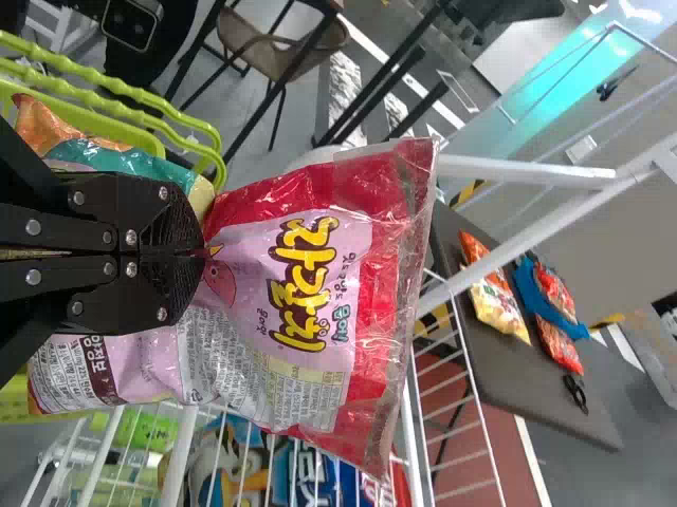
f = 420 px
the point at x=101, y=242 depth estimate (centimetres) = 11.8
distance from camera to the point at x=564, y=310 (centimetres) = 136.2
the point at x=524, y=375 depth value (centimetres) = 114.2
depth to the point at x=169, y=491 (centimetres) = 28.6
